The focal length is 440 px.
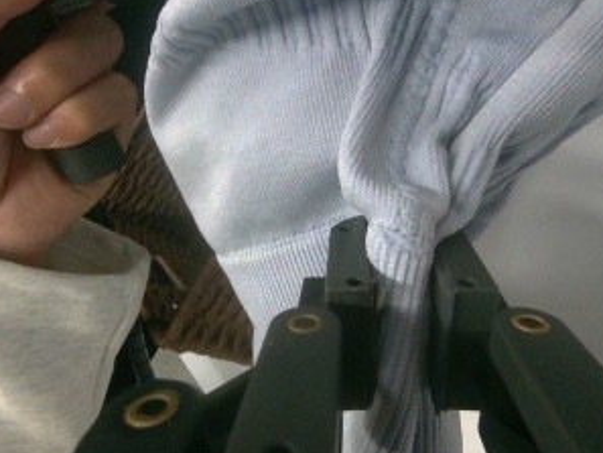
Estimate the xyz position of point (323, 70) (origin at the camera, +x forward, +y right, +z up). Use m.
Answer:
(0.109, 0.006, 0.039)

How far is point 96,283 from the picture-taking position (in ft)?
0.693

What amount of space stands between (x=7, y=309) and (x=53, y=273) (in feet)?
0.070

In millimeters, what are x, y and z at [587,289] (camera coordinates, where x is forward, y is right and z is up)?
(215, 150, -33)

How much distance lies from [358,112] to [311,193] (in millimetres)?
31

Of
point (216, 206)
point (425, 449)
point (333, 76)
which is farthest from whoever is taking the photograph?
point (216, 206)

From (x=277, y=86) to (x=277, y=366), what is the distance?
3.13 inches

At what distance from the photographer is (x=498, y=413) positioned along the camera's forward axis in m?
0.068

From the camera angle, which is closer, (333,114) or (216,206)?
(333,114)

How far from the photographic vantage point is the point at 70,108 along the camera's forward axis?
156mm

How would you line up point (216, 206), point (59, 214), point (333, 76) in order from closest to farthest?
1. point (333, 76)
2. point (216, 206)
3. point (59, 214)

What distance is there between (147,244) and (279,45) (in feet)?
1.176

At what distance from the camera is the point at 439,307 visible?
8.0cm

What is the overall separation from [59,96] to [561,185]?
0.250 meters

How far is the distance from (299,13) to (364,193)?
0.165 feet

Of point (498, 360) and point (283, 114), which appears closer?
point (498, 360)

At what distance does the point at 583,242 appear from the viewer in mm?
225

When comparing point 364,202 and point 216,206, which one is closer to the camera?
point 364,202

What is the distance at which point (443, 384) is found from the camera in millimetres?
78

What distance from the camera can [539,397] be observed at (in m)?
0.052

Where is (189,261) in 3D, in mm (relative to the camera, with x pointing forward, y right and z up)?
(450, -109, -34)

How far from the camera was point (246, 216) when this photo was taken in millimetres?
132

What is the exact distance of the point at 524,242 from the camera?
24.9 cm
